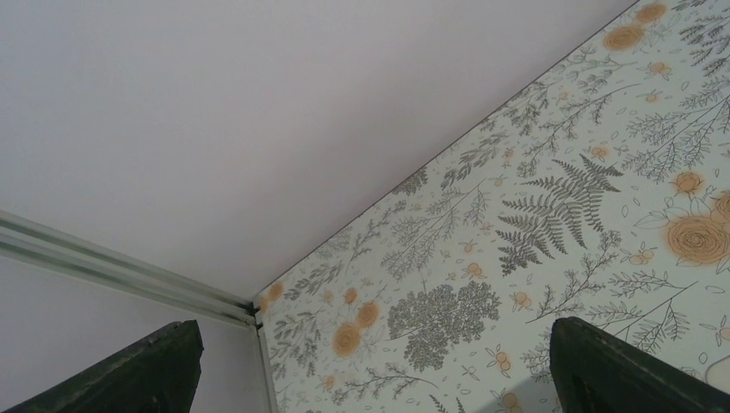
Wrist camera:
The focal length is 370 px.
camera to pixel x=196, y=76 longer than camera to pixel x=94, y=218?
No.
Tell me the distance from the viewpoint to pixel x=433, y=61. Give it in cm. Tell me briefly.
Its depth is about 42.8 centimeters.
What's the range from the camera to pixel x=208, y=46? Give it in cm. Tell me briefly.
Roughly 33.7 centimeters from the viewpoint.
Let me know the depth of pixel x=678, y=89. Give it in cm. Tell me briefly.
It's roughly 37.9 centimeters from the lens.
How far does the camera sit from pixel x=540, y=74? Give it in cm. Tell me briefly.
The camera is 49.2 centimeters from pixel x=540, y=74.
How far away does pixel x=156, y=270 sit from the point where this was shot? Give it in cm. Tell me briefly.
Somewhere near 49.7 centimeters.
What's the as-the-crow-flies distance from pixel x=156, y=270 to pixel x=94, y=218? Give it in cm. Tell me briefly.
Best guess: 11.0 centimeters.
What distance is there between pixel x=196, y=76 and pixel x=433, y=61? Give it in cm. Tell me briefly.
About 25.4 centimeters, straight-line.
